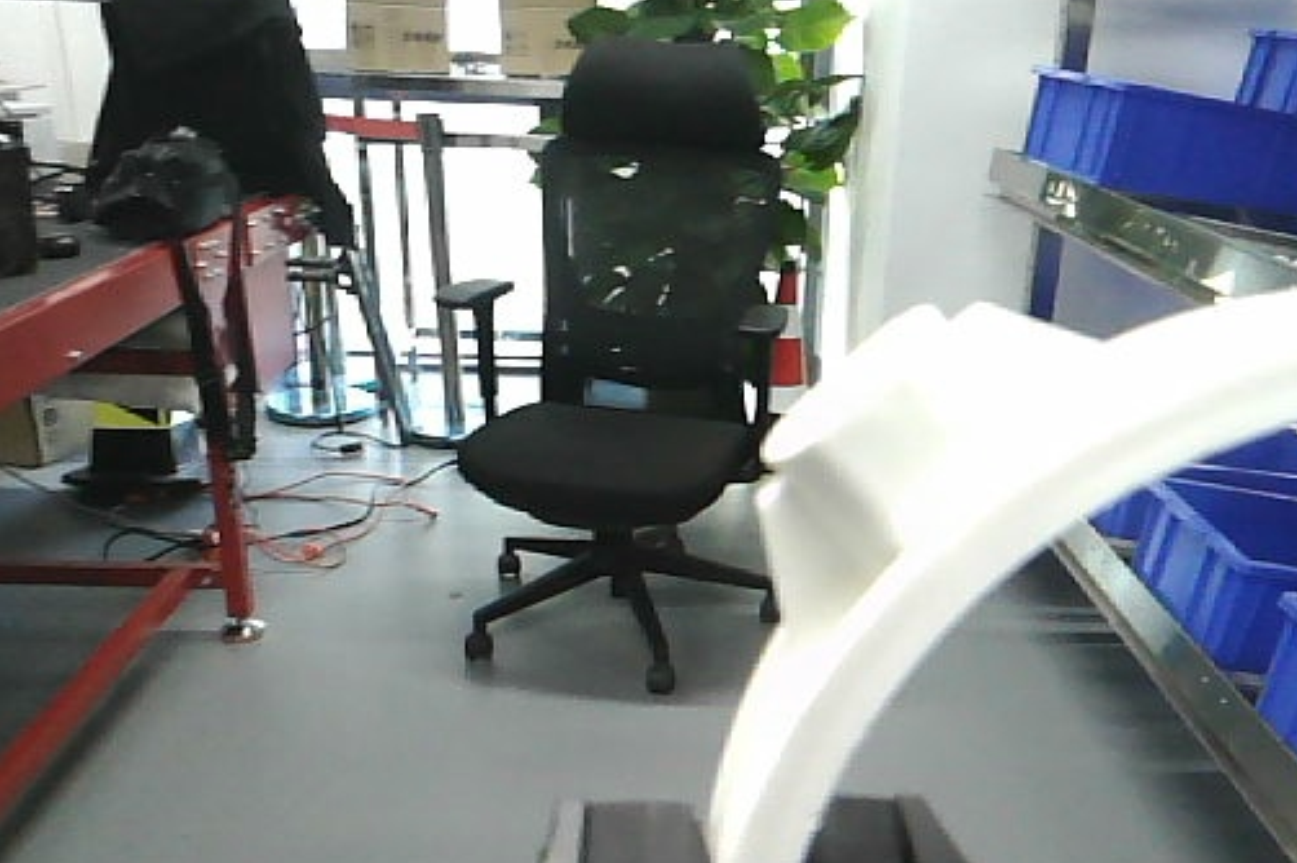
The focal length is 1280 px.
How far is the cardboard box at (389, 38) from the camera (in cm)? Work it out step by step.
Physical size ≈ 21.8 cm
Endpoints: (351, 36), (446, 41)
Size in pixels = √((446 - 351)² + (41 - 36)²) = 95 px
Depth = focal length · physical size / size in pixels = 1280 · 21.8 / 95 = 293.7 cm
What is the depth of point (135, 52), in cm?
225.5
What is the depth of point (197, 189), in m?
2.098
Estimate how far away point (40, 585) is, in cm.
256.8
